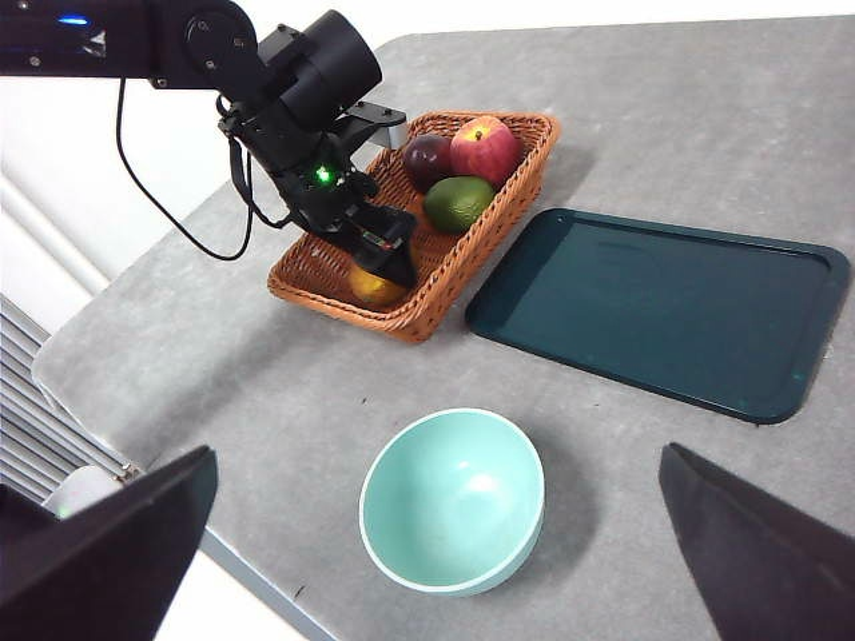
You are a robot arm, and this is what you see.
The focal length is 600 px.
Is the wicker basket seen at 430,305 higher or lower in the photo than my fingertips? Higher
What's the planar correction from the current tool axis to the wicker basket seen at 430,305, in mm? Left: 7mm; down: 104mm
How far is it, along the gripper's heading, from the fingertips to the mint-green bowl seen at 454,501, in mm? 241mm
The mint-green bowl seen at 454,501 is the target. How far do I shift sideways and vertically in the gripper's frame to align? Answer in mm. Right: 11mm; down: 198mm
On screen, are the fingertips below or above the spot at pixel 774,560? Above
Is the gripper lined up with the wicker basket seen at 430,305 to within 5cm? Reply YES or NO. NO
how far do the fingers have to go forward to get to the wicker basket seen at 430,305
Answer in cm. 38.1cm
